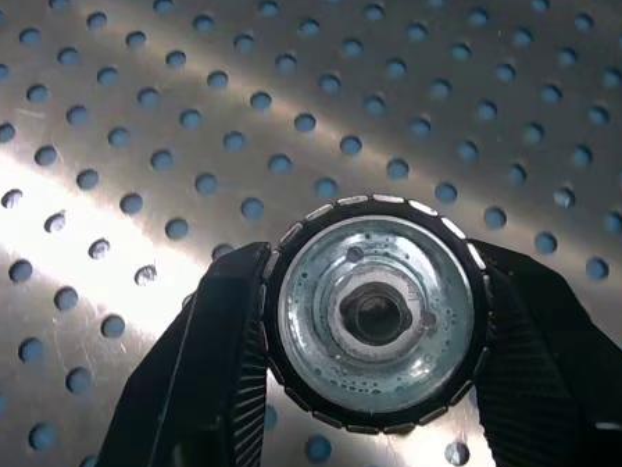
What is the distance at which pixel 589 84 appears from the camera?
178 millimetres

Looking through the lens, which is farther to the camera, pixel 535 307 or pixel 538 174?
pixel 538 174

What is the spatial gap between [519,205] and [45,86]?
0.500ft

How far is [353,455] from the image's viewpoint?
0.473ft

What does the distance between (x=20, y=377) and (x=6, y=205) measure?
0.049 meters

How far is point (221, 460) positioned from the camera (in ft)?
0.203

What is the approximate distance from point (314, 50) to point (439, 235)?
0.111 meters

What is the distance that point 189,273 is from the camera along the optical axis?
0.156 metres

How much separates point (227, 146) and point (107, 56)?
0.051m

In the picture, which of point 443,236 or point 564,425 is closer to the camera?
point 564,425

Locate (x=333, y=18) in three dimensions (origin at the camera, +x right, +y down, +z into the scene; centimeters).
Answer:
(0.8, -7.2, 18.0)

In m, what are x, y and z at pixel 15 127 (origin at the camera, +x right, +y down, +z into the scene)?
(-0.091, -0.033, 0.165)

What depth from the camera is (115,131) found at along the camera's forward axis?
16.6 cm

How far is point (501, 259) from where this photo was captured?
0.282 ft

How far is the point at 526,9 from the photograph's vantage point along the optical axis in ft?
0.608

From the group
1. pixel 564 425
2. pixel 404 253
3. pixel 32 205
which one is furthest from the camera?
pixel 32 205

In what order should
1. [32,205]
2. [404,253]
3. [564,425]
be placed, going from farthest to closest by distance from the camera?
[32,205], [404,253], [564,425]

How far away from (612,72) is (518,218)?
64 millimetres

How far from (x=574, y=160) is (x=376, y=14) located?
7.9cm

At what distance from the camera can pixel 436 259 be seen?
0.275 ft

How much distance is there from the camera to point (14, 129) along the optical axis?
0.539 ft

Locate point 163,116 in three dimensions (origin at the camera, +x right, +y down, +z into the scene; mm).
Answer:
(-46, -37, 168)

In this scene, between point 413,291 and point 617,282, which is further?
point 617,282
